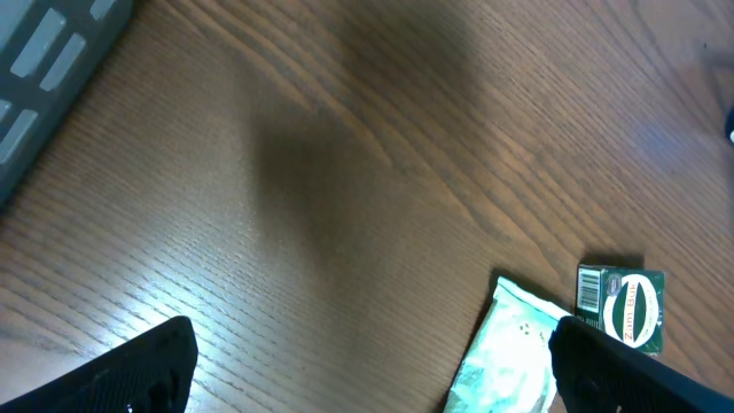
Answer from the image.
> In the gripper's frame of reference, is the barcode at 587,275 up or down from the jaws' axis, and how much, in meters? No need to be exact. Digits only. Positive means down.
+0.10
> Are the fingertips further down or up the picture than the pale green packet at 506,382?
up
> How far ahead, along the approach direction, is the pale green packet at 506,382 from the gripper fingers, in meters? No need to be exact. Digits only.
0.09
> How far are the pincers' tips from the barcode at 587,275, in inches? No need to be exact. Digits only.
10
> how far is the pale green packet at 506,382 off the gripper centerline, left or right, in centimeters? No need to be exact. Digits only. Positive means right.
+9
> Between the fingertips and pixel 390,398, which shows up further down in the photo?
pixel 390,398
